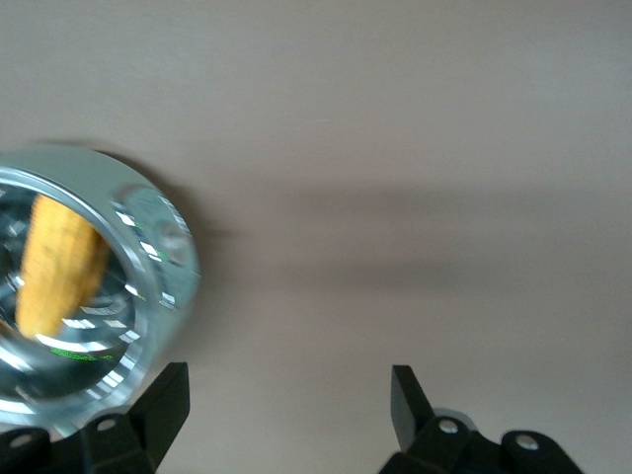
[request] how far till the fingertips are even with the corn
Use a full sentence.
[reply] The forward offset of the corn from the gripper's fingertips along the gripper's axis is 0.17 m.
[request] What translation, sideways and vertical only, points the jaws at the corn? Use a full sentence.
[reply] To face the corn head-on, the hand should translate 0.21 m left and 0.02 m up.
